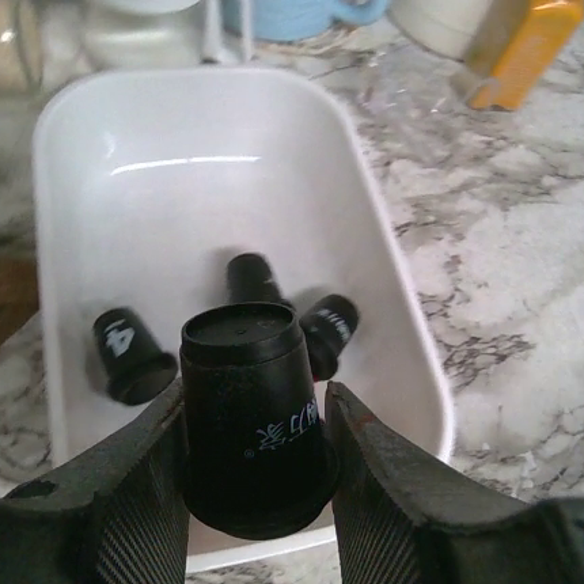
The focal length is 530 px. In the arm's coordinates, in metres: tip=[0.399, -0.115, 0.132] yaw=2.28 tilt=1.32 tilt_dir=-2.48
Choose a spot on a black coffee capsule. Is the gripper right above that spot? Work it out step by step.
Black coffee capsule: at (246, 386)
Going straight down, the gripper lands at: (247, 391)
Error right in the picture: about -0.004 m
Error up in the picture: about -0.009 m
Picture right, in the arm's axes = (cos(yaw), sin(yaw)) = (cos(2.28), sin(2.28)) = (-0.651, 0.759)
Picture up, in the arm's axes = (-sin(yaw), cos(yaw)) = (-0.759, -0.651)
Move = error right * picture right + error up * picture up = -0.004 * (-0.651, 0.759) + (-0.009) * (-0.759, -0.651) = (0.009, 0.003) m
New position = tip + move = (0.399, -0.115) + (0.009, 0.003) = (0.408, -0.112) m
Length of the move = sqrt(0.009^2 + 0.003^2) = 0.009 m
Lined up (within 0.02 m)? 0.009 < 0.02, so yes
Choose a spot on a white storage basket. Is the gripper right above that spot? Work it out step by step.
White storage basket: at (74, 150)
Going straight down, the gripper lands at: (247, 391)
Error right in the picture: about -0.084 m
Error up in the picture: about 0.157 m
Picture right, in the arm's axes = (cos(yaw), sin(yaw)) = (cos(2.28), sin(2.28)) = (-0.651, 0.759)
Picture up, in the arm's axes = (-sin(yaw), cos(yaw)) = (-0.759, -0.651)
Move = error right * picture right + error up * picture up = -0.084 * (-0.651, 0.759) + 0.157 * (-0.759, -0.651) = (-0.064, -0.166) m
New position = tip + move = (0.399, -0.115) + (-0.064, -0.166) = (0.335, -0.281) m
Length of the move = sqrt((-0.064)^2 + (-0.166)^2) = 0.178 m
Lined up (within 0.02 m)? 0.178 >= 0.02, so no
